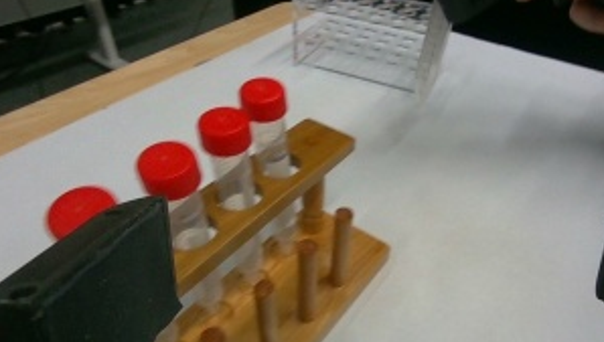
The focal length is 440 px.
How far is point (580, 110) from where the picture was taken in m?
0.437

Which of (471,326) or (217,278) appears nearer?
(217,278)

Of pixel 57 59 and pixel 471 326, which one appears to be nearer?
pixel 471 326

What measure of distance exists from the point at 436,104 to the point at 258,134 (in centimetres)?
29.6

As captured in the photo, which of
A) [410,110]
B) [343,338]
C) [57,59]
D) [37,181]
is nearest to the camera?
[343,338]

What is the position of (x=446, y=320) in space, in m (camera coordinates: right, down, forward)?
(0.087, 0.090, 0.252)

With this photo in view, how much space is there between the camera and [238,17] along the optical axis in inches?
63.96

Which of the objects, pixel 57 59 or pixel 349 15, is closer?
pixel 349 15

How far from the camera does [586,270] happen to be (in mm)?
277

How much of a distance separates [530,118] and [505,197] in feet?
0.443

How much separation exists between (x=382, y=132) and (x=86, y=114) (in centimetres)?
29.9

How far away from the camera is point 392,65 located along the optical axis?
46.6 centimetres

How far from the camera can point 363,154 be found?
1.254 ft

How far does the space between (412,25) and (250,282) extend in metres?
0.307

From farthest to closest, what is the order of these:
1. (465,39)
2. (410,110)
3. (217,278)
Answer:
(465,39) > (410,110) > (217,278)

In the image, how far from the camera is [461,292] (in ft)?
0.878

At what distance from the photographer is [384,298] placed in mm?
266

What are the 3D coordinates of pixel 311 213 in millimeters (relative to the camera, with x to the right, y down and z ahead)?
(6, 27, 278)

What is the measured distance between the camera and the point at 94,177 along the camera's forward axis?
36.1 centimetres

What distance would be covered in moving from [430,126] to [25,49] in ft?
6.726

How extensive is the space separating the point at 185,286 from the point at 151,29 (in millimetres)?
2210

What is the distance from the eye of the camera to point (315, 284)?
0.218 m

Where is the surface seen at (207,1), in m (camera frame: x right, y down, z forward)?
(-0.496, -0.908, 2.469)
